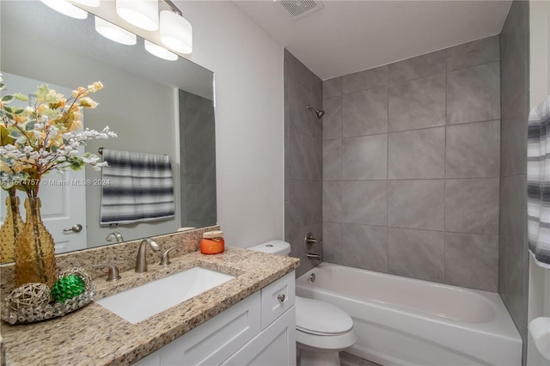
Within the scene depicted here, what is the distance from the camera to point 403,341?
1.64 metres

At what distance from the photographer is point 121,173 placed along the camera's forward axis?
1.03m

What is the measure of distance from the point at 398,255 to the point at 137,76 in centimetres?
246

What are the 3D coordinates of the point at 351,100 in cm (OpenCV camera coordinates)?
(81, -87, 251)

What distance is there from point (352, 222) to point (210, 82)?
6.28 ft

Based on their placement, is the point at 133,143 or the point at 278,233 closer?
the point at 133,143

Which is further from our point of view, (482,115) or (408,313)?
(482,115)

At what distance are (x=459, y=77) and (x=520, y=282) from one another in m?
1.61

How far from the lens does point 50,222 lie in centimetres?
83

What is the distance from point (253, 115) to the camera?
1757 mm

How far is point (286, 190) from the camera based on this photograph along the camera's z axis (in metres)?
2.10

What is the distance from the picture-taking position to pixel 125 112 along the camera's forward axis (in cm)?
105

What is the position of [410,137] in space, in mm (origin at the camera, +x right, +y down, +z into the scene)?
(1259, -420, 2225)

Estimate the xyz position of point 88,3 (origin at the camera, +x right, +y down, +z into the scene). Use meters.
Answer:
(-0.73, -0.70, 0.93)

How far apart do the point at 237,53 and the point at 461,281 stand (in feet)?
8.32

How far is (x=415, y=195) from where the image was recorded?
86.7 inches

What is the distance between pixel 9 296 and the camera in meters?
0.62

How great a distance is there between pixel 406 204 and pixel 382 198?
22cm

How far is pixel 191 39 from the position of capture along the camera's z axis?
48.3 inches

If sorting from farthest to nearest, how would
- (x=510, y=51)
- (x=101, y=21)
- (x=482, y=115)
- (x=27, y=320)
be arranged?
1. (x=482, y=115)
2. (x=510, y=51)
3. (x=101, y=21)
4. (x=27, y=320)

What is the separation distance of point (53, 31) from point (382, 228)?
2588 mm

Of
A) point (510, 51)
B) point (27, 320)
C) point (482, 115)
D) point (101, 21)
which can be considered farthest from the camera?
point (482, 115)
